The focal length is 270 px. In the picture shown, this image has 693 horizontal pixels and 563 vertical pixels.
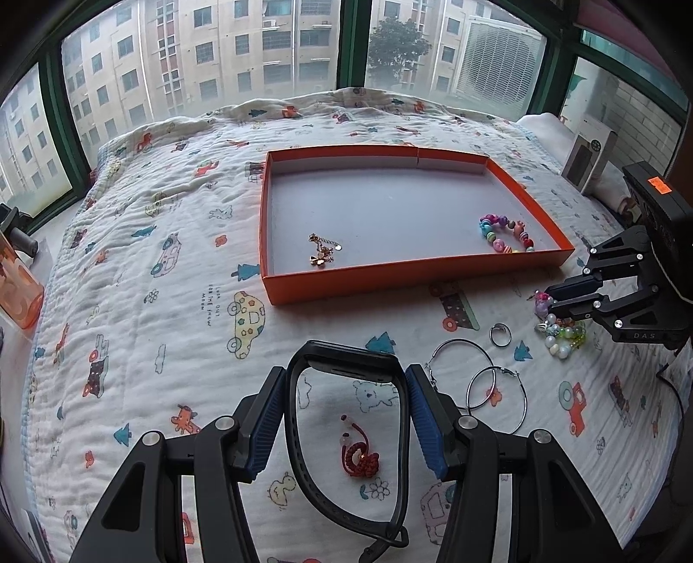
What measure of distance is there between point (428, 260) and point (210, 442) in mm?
157

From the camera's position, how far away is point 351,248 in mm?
213

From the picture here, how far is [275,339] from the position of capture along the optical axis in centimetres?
16.5

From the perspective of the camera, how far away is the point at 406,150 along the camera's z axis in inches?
11.33

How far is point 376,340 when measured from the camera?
16.8 cm

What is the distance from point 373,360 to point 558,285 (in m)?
0.197

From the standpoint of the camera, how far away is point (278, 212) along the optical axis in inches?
9.26

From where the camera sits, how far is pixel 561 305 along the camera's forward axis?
0.170 m

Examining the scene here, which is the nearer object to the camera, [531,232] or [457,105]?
[531,232]

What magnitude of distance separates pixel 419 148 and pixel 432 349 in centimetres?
25.5

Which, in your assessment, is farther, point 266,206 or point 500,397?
point 266,206

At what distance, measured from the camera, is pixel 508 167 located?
1.178ft

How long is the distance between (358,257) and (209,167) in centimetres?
25.0

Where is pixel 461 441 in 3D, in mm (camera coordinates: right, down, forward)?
(37, 45, 71)

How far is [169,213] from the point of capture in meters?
0.237

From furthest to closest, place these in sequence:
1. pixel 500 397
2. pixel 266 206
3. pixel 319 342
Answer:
pixel 266 206 > pixel 500 397 > pixel 319 342

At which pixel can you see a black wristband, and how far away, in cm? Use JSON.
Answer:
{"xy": [347, 359], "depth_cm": 11.1}

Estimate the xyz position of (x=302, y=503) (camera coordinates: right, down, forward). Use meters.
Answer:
(-0.023, 0.106, 0.109)

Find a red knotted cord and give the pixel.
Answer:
(359, 455)
